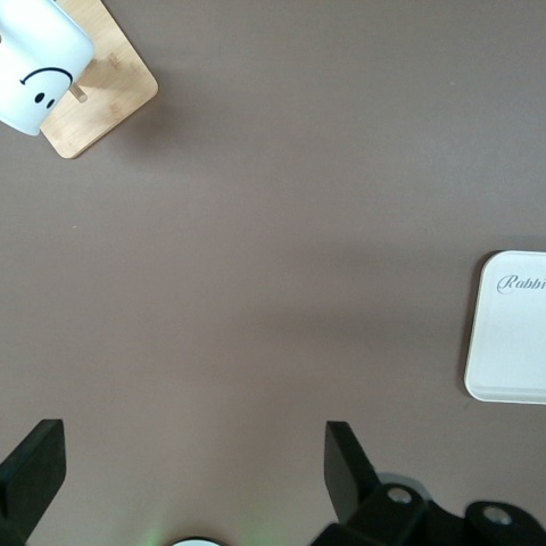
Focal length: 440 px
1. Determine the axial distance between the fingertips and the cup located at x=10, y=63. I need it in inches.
6.2 inches.
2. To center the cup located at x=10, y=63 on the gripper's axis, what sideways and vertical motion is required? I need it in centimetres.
13.8 centimetres to the left / 19.8 centimetres up.
